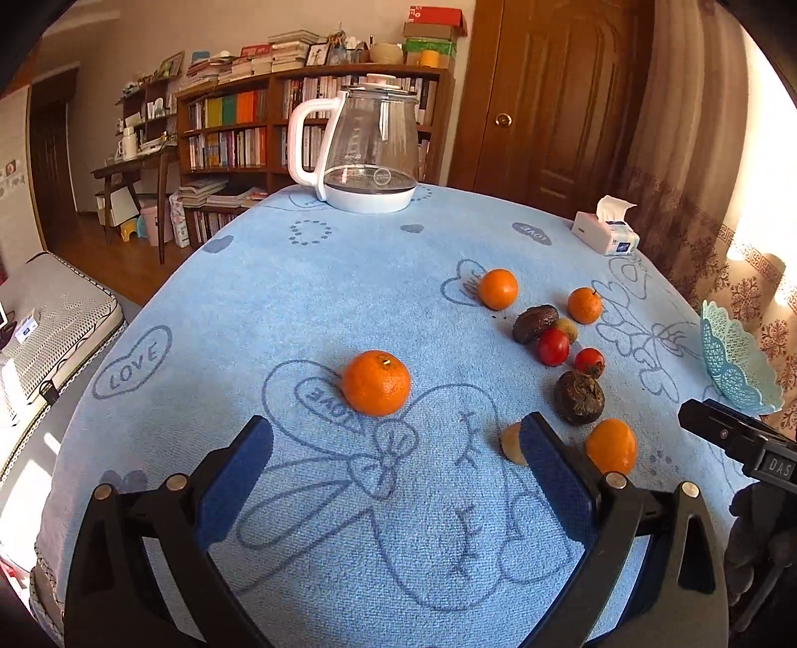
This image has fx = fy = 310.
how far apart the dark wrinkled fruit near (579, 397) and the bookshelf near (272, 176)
about 164.5 cm
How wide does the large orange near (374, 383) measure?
about 3.8 cm
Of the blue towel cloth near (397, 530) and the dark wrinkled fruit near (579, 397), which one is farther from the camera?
the dark wrinkled fruit
